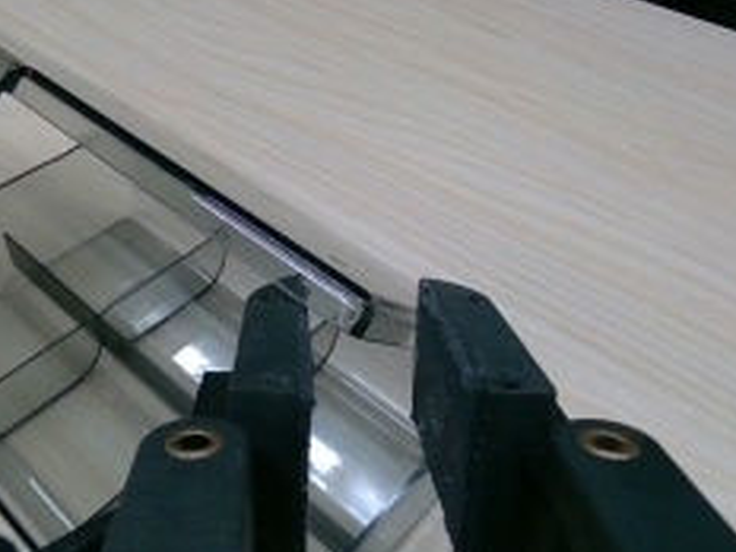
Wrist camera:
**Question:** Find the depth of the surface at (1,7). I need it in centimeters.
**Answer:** I'd say 42.8 cm.

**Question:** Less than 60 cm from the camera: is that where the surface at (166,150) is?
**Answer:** Yes.

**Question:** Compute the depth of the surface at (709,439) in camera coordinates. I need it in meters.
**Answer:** The depth is 0.249 m.

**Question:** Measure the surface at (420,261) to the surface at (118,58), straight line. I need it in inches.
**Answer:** roughly 9.0 in

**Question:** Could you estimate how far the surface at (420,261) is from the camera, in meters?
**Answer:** About 0.298 m from the camera.

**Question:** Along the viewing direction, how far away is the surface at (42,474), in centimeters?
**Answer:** It's 21.1 cm away.

